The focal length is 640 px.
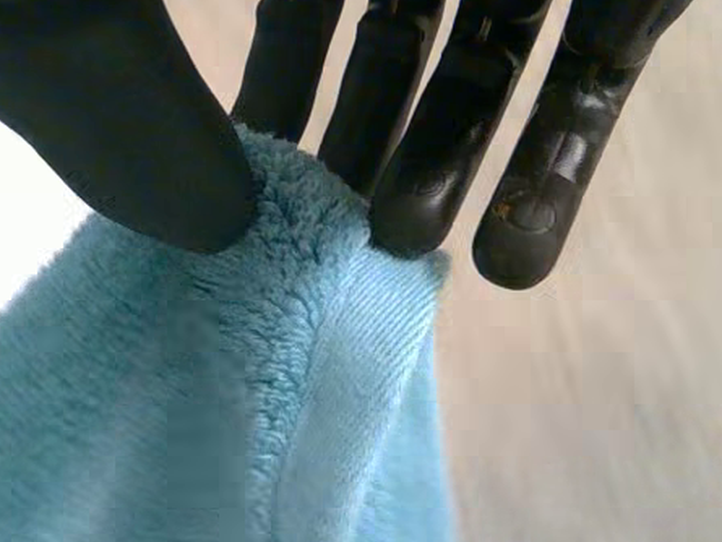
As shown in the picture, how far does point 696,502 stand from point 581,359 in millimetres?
186

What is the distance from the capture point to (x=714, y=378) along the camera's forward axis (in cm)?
59.6

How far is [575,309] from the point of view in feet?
1.943

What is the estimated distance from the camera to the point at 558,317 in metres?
0.595

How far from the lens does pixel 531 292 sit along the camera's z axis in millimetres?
592

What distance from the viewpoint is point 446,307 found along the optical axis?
1.975ft

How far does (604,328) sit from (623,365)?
0.041 meters

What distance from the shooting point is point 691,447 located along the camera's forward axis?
61.7cm

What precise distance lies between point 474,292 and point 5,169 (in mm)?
399

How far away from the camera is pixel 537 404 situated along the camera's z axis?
621 millimetres

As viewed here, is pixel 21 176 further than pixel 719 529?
No

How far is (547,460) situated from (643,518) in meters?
0.112

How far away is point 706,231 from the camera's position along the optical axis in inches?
22.12

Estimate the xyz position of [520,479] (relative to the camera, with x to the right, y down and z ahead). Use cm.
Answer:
(15.7, 20.7, 64.5)

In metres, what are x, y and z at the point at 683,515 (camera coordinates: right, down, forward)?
(0.312, 0.237, 0.638)

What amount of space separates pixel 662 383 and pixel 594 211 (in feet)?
0.575

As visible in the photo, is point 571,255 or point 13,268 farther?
point 571,255

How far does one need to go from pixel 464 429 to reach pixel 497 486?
71mm

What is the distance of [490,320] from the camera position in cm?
60.2

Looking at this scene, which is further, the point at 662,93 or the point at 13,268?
the point at 662,93

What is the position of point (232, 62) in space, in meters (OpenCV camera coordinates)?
(-0.114, -0.186, 0.562)
